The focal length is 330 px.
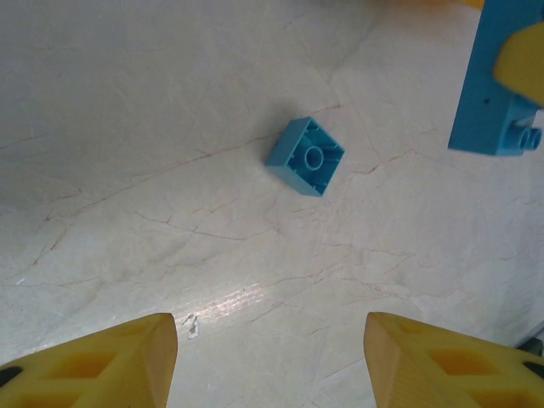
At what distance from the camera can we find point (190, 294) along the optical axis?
0.17 m

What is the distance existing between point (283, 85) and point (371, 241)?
0.422 ft

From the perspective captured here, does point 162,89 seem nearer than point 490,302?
Yes

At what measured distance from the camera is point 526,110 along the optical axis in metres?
0.13

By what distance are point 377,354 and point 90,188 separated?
0.13m

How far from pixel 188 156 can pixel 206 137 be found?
1.4cm

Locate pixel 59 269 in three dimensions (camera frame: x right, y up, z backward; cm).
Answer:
(-8.8, -2.7, -14.0)

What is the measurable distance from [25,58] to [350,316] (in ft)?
0.77

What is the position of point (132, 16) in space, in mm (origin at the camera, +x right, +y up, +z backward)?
(-60, 83, -146)

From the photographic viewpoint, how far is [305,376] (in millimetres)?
223

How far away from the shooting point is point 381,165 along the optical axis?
0.24m

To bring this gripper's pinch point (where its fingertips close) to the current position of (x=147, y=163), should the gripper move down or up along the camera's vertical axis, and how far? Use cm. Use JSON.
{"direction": "up", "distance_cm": 5.5}

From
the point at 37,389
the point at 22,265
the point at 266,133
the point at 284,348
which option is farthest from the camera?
the point at 284,348

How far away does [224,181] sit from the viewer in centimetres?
17.8

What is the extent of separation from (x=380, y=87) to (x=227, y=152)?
0.13 meters

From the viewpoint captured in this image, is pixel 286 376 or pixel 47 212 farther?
pixel 286 376

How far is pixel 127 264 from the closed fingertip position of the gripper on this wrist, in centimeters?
9.1

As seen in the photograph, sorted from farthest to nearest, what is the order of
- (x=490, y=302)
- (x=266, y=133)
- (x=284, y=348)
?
(x=490, y=302)
(x=284, y=348)
(x=266, y=133)

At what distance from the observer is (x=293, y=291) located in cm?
21.0

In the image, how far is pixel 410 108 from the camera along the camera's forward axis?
255mm

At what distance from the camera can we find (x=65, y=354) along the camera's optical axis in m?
0.07

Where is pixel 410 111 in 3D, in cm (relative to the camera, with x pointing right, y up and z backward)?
(11.1, 7.2, -25.5)

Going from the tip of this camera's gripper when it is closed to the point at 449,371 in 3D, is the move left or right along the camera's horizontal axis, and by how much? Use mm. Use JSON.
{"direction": "right", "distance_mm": 38}

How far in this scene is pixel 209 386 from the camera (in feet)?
0.61

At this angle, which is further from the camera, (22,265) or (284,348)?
(284,348)

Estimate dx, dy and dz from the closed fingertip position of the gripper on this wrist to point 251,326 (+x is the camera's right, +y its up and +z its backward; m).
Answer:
(-0.010, -0.036, -0.103)

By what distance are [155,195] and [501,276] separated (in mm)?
386
